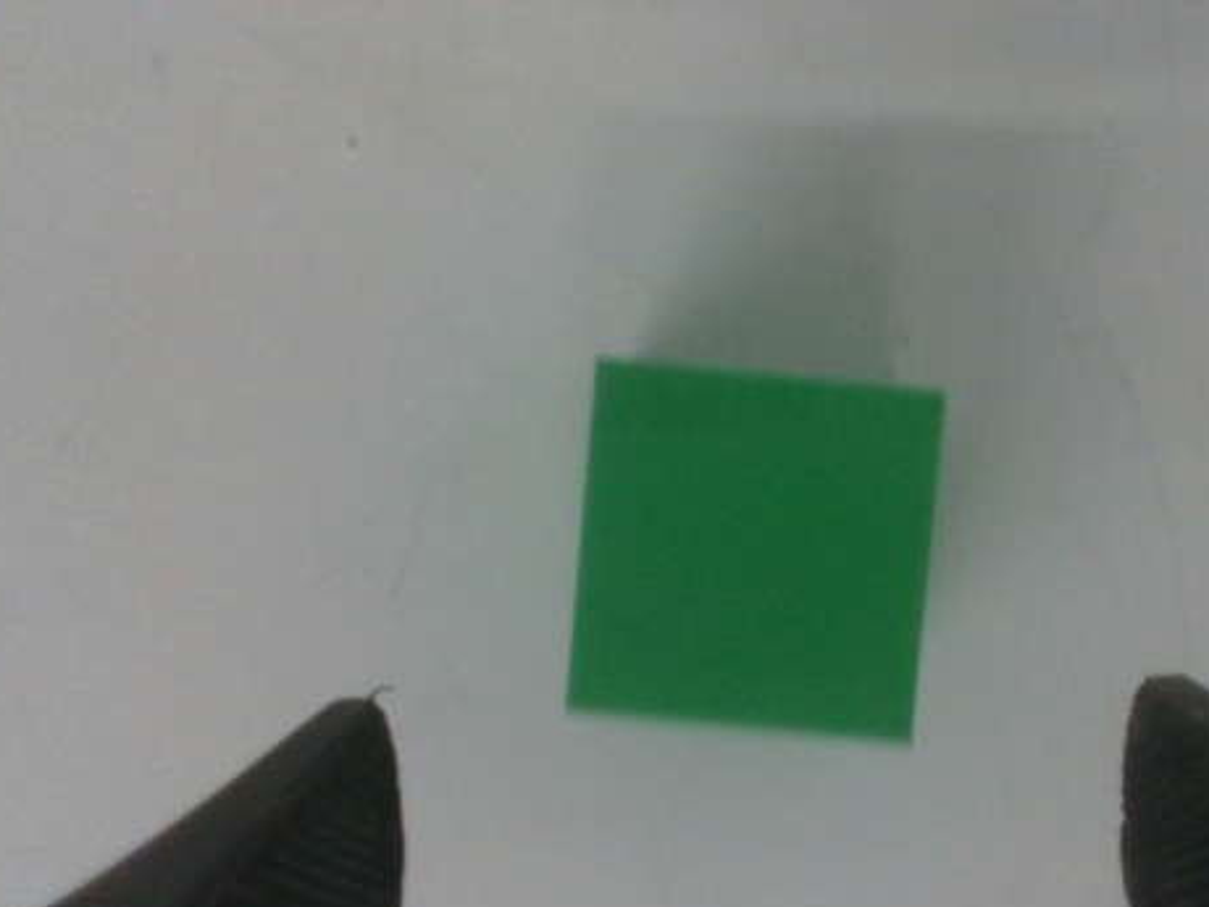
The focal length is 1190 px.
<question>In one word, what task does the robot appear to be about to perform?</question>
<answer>Grasping</answer>
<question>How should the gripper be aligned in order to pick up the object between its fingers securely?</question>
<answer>Parallel to two opposite sides</answer>
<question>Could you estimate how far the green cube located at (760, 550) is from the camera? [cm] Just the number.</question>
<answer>17.1</answer>
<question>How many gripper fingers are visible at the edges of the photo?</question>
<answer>Two gripper fingers</answer>
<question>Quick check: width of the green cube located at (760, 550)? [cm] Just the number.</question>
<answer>5.1</answer>
